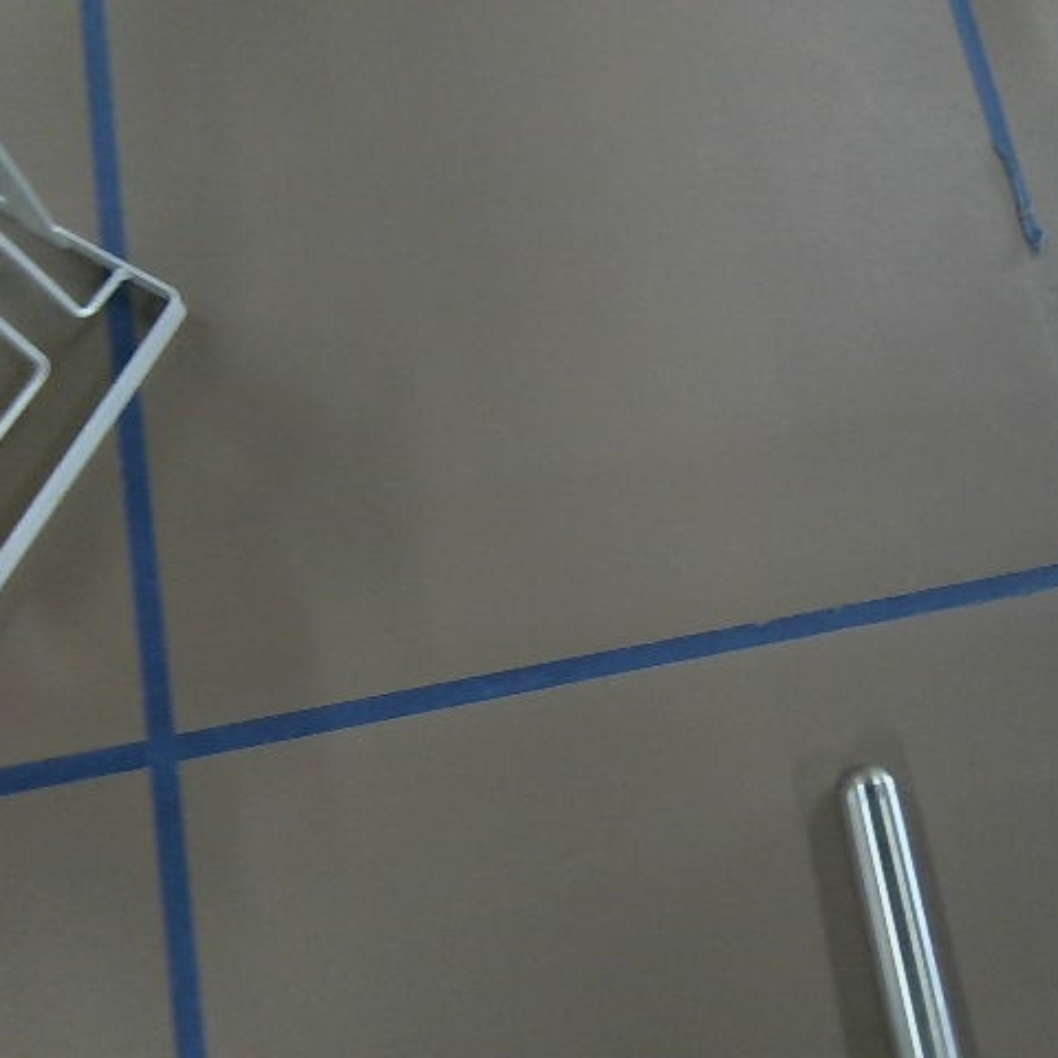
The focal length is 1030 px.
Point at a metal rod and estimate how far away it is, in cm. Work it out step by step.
Location: (911, 981)
Endpoints: (869, 922), (925, 909)
Size in the image = √((925 − 869)² + (922 − 909)²) = 57 px
Actual size ≈ 2.3 cm
Depth = focal length × actual size ÷ size in the image = 1030 × 2.3 ÷ 57 = 41.6 cm
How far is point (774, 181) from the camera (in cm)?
46.5
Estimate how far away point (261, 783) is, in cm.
38.2
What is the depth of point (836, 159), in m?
0.473
